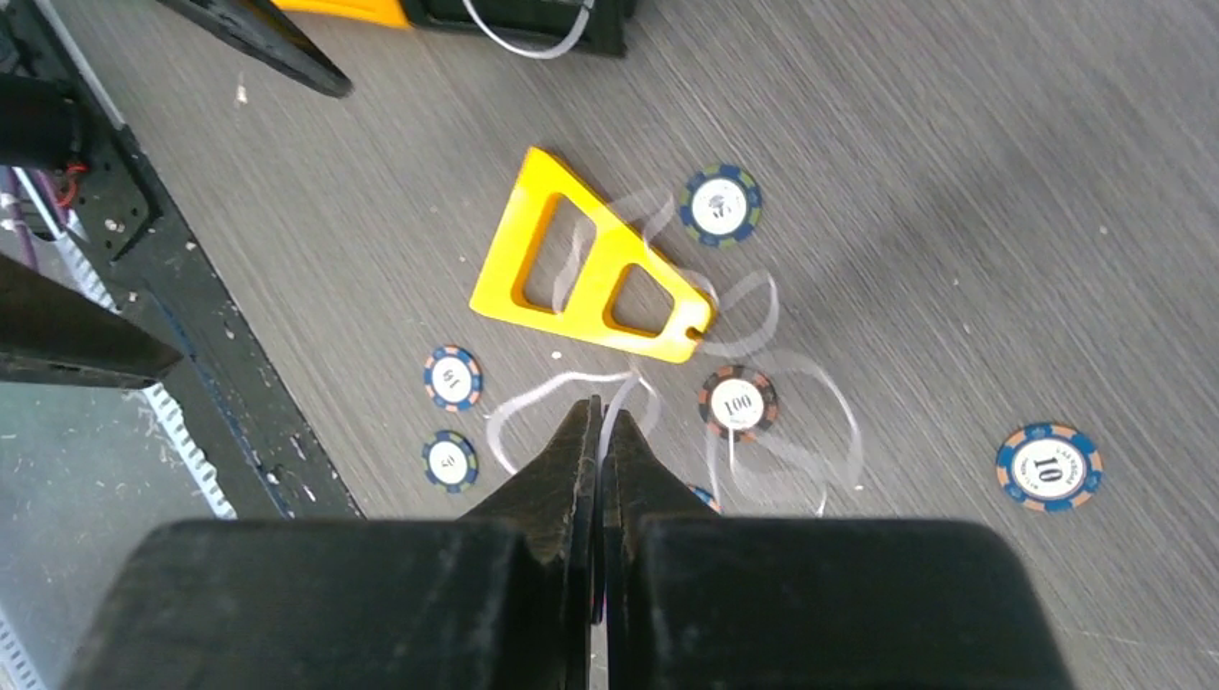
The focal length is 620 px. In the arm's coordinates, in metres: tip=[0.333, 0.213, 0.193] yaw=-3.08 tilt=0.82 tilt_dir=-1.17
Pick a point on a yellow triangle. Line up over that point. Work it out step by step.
Yellow triangle: at (548, 183)
Where the gripper would land: (725, 338)
Error right in the picture ≈ -0.091 m
Error up in the picture ≈ 0.080 m
Picture right, in the arm's axes = (cos(yaw), sin(yaw)) = (cos(-3.08), sin(-3.08)) = (-0.998, -0.062)
Picture up, in the arm's axes = (-sin(yaw), cos(yaw)) = (0.062, -0.998)
Move = error right · picture right + error up · picture up = -0.091 · (-0.998, -0.062) + 0.080 · (0.062, -0.998) = (0.096, -0.074) m
Target = tip + move = (0.333, 0.213) + (0.096, -0.074) = (0.429, 0.139) m
Distance to move = √(0.096² + (-0.074)²) = 0.121 m
Lined up already (within 0.02 m)? 0.121 ≥ 0.02, so no
